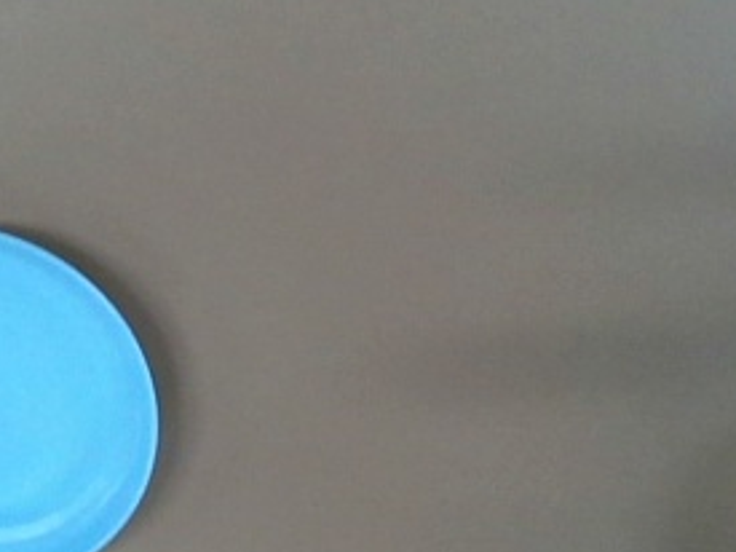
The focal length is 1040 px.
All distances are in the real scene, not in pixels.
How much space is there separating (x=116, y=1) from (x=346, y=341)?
0.649ft

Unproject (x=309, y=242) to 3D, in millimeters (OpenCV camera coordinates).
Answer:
(-30, -16, 508)

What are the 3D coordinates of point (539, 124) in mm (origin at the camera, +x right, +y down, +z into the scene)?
(79, -71, 504)

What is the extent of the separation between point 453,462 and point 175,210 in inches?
7.77

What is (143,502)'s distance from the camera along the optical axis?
540 millimetres

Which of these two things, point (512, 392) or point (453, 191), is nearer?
point (453, 191)

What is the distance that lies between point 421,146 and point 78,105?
0.533ft

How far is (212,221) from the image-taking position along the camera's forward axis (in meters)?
0.500

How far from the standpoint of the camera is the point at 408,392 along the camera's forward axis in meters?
0.538

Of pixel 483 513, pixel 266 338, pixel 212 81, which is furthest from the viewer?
pixel 483 513

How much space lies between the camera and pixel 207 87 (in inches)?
18.91

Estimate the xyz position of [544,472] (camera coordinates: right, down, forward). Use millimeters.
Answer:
(92, 105, 559)

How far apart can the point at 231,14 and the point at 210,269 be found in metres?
0.121

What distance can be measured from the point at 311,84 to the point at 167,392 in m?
0.171

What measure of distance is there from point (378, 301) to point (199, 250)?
93 mm

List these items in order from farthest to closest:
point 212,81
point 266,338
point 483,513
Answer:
point 483,513 → point 266,338 → point 212,81

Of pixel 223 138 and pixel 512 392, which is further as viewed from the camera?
pixel 512 392

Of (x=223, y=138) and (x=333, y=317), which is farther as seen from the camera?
(x=333, y=317)

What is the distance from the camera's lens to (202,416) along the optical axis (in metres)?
0.529

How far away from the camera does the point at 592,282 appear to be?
20.89 inches

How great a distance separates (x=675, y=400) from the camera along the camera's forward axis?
1.820 feet

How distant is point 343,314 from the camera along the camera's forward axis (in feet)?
1.710

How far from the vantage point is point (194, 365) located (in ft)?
1.707
